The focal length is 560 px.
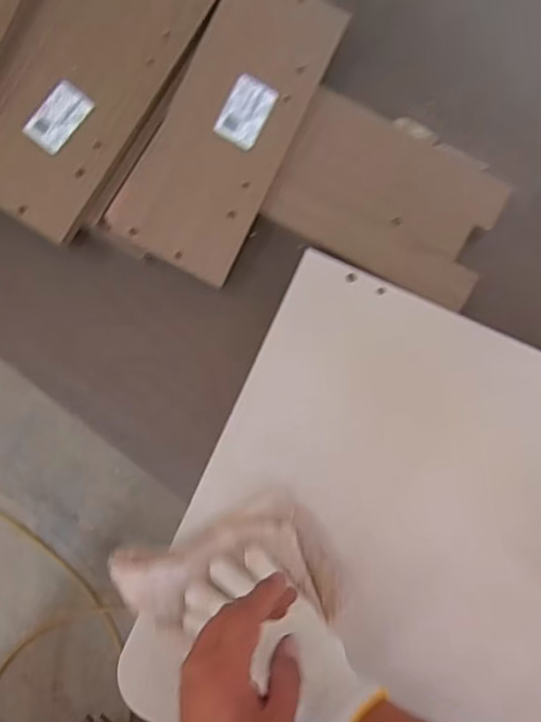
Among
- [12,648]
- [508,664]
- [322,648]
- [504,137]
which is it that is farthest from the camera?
[12,648]

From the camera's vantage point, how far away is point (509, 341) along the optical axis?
1.885ft

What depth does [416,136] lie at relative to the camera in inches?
25.08

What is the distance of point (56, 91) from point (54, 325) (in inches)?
8.70

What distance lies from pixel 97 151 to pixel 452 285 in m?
0.376

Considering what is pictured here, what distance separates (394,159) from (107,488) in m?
0.875

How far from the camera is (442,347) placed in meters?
0.584

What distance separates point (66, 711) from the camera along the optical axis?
1.047 meters

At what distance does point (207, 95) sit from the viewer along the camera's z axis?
0.594 m

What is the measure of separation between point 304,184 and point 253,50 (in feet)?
0.431

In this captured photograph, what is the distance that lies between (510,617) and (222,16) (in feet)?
2.173

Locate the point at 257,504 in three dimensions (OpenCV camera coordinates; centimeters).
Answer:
(-1.3, 14.0, 52.4)

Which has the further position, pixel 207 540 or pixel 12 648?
pixel 12 648

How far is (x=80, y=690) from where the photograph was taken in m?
1.063

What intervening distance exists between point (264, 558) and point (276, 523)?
35mm

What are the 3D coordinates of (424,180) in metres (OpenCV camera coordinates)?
(0.155, -0.178, 0.627)

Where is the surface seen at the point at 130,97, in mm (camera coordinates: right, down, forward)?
(-139, -250, 585)

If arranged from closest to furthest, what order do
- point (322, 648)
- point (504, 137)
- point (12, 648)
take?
point (322, 648) < point (504, 137) < point (12, 648)

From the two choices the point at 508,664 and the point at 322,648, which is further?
the point at 508,664

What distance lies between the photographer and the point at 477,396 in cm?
58.5

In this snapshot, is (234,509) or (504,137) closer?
(234,509)

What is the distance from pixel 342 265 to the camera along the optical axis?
0.579 m

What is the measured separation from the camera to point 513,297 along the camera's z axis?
64.1 centimetres
